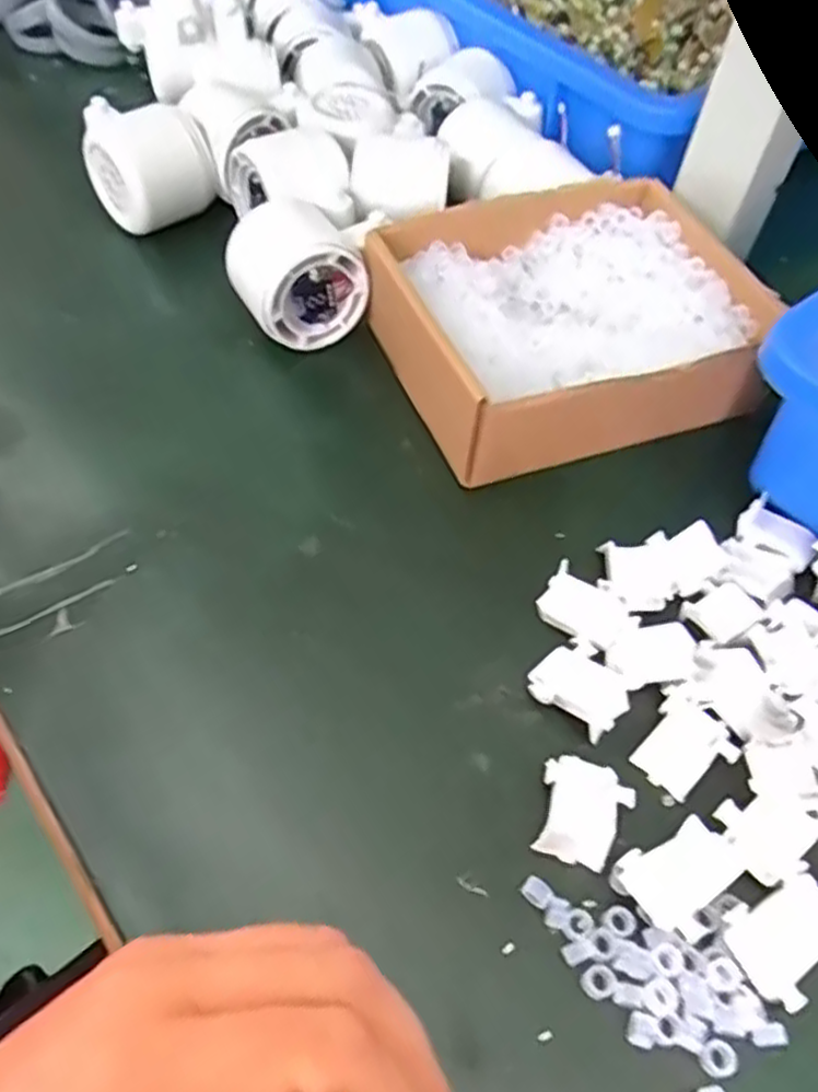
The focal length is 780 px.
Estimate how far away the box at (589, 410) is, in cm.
38.3
